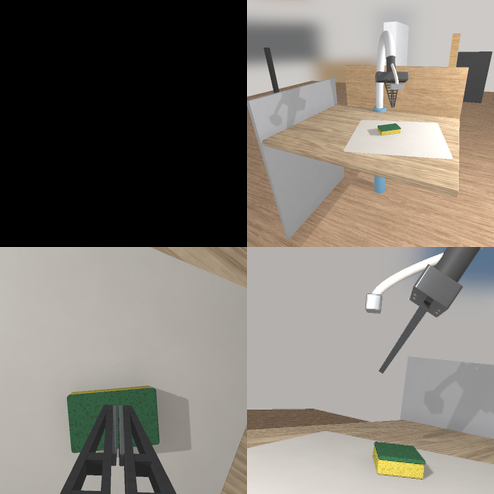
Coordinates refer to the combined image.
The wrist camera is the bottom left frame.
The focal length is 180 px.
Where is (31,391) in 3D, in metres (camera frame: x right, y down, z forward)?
(-0.118, 0.026, 0.221)

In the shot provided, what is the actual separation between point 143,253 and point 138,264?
16 millimetres

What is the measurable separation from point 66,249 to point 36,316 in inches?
3.62

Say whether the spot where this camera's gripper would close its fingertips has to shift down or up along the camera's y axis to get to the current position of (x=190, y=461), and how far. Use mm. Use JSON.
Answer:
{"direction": "down", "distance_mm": 104}

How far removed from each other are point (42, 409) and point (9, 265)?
0.185 meters

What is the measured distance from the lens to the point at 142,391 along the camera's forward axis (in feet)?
0.686

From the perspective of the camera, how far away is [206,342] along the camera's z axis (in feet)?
0.803

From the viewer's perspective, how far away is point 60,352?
8.80 inches

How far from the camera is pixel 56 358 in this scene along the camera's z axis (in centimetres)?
22.3

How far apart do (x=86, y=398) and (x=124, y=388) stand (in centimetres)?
5.1

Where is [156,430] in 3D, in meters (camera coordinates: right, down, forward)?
(0.039, 0.071, 0.212)

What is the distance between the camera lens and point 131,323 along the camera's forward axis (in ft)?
0.763

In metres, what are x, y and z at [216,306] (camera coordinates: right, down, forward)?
(0.124, -0.085, 0.245)

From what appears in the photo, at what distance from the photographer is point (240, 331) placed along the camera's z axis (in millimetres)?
250

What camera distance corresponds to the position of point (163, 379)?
0.240 metres

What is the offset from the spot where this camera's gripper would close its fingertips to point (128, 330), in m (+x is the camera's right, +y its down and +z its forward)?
(0.010, -0.073, 0.144)

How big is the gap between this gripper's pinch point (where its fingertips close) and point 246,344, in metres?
0.241

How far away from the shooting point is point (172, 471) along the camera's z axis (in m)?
0.245

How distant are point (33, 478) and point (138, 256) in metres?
0.318

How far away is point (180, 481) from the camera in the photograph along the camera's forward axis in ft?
0.810

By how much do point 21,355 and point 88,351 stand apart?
0.085 metres
